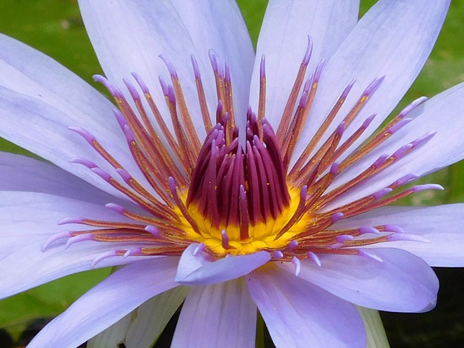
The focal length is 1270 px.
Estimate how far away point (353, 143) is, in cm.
19.7
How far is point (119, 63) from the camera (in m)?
0.20
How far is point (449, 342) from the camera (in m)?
0.26
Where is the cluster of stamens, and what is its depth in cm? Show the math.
Location: (241, 172)
Opposite edges: (78, 164), (434, 186)
Span in pixels = √((434 − 78)² + (186 − 164)²) = 357 px
Actual span ≈ 5.5 cm
Depth = focal length × actual span / span in pixels = 1270 × 5.5 / 357 = 19.6 cm
